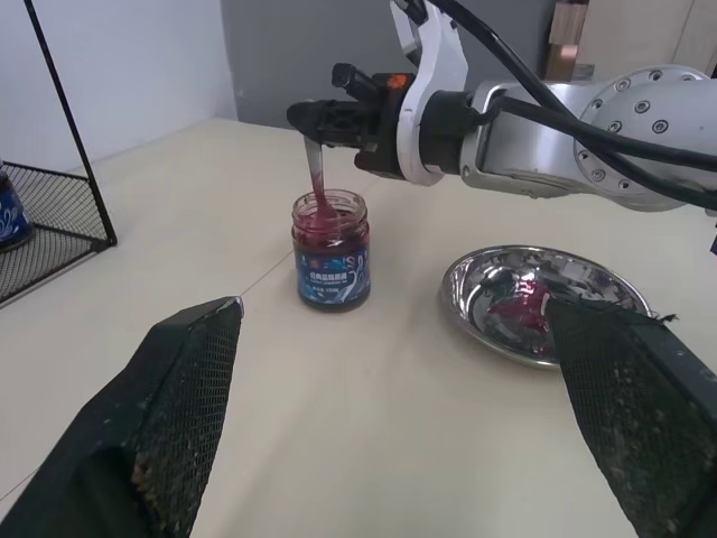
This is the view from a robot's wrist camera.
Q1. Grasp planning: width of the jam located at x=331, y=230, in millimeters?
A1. 53 millimeters.

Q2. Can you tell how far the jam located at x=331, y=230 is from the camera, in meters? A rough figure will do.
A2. 0.30 meters.

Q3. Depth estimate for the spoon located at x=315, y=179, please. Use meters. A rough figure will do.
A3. 0.33 meters.

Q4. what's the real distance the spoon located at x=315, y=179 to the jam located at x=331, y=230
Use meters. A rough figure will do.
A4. 0.06 meters.

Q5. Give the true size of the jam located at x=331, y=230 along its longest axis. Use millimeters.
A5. 89 millimeters.

